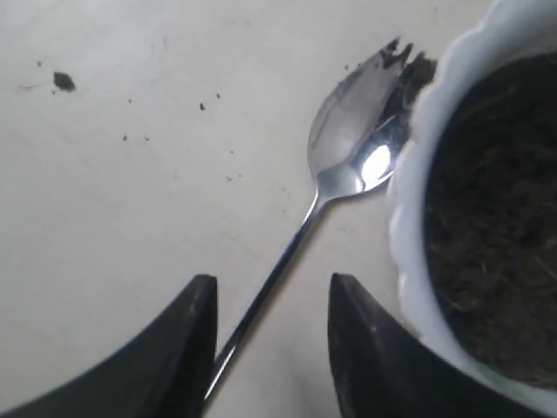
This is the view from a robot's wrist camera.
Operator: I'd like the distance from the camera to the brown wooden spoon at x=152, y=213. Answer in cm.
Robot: The camera can't see the brown wooden spoon from here.
